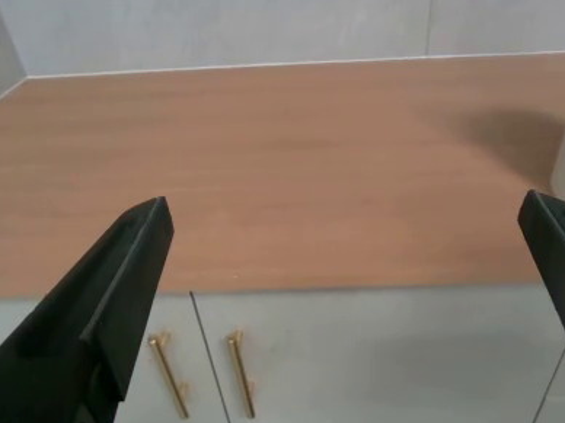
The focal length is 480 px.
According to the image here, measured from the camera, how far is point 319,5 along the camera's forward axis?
2.799 ft

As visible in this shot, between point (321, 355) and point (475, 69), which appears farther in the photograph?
point (475, 69)

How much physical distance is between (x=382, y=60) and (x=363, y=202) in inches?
19.24

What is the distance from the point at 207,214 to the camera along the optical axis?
519 millimetres

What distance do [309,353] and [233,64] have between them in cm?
61.6

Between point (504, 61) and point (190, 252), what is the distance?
0.698 meters

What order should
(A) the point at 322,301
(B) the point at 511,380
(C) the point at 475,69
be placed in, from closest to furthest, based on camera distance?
1. (A) the point at 322,301
2. (B) the point at 511,380
3. (C) the point at 475,69

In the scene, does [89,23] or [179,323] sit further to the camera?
[89,23]

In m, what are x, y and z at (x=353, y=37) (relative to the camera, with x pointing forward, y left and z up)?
(0.882, -0.132, 0.322)

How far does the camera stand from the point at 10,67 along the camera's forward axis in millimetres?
886

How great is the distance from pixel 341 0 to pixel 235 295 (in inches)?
24.27

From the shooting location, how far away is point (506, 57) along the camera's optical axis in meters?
0.870

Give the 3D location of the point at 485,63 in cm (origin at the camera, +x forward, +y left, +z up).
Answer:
(84.8, -37.1, 27.0)

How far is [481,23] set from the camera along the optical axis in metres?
0.850

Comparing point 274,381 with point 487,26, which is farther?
point 487,26

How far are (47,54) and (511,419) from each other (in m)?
1.012

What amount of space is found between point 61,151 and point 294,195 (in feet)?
1.146

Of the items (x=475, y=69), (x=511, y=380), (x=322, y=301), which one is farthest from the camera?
(x=475, y=69)

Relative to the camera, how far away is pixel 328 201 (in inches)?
20.42

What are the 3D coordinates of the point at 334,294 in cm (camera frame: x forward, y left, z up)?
(44.6, -5.0, -7.9)

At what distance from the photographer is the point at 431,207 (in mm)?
495

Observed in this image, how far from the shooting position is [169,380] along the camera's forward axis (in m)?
0.527

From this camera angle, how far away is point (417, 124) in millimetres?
658
